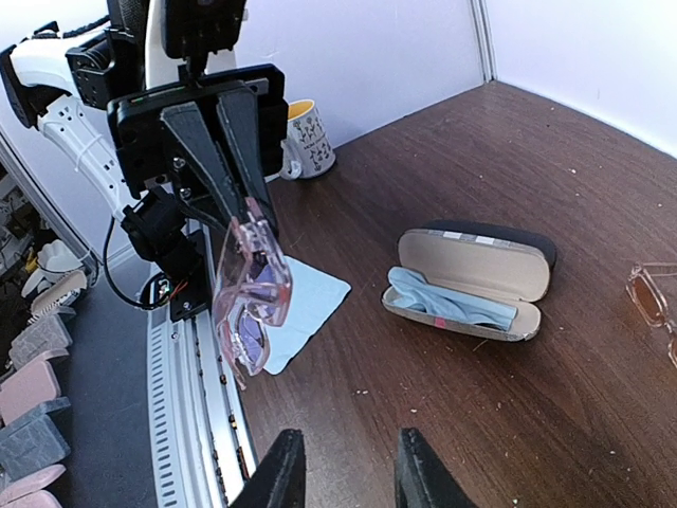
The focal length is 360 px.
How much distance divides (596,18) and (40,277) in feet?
4.03

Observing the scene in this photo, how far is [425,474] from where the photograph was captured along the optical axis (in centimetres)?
6.5

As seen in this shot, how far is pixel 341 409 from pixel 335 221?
278mm

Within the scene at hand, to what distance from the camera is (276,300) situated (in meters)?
0.13

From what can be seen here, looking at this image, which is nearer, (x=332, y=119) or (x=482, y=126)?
(x=482, y=126)

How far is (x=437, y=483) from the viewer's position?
62 millimetres

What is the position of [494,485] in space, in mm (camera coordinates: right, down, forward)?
(119, 184, 224)

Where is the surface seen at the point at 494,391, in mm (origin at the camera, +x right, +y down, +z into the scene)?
(133, 123, 281)

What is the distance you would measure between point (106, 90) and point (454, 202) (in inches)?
16.61

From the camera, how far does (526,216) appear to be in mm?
411

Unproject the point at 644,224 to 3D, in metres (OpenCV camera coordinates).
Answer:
(0.372, -0.033, 0.334)

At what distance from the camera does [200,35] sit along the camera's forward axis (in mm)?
126

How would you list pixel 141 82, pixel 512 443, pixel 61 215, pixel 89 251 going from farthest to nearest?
pixel 89 251, pixel 61 215, pixel 512 443, pixel 141 82

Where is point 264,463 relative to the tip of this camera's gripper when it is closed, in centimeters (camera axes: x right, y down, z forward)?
(-2.0, -0.6, -2.0)

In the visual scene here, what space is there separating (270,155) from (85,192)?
23.88 inches

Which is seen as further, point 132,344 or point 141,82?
point 132,344

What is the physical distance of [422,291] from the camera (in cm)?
35.7

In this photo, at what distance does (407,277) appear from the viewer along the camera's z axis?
35.9 centimetres

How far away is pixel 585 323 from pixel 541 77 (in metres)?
0.57

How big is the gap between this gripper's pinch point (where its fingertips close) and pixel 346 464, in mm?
225

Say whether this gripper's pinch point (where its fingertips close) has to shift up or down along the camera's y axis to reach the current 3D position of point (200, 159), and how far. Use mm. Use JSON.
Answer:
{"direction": "up", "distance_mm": 95}

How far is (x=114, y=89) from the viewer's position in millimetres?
215

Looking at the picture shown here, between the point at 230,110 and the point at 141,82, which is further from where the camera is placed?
the point at 141,82

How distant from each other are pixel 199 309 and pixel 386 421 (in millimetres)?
302

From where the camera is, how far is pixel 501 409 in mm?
267

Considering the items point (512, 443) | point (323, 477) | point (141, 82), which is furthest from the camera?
point (323, 477)

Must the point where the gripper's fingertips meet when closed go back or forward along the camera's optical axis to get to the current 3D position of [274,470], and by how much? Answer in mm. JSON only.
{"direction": "back", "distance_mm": 23}
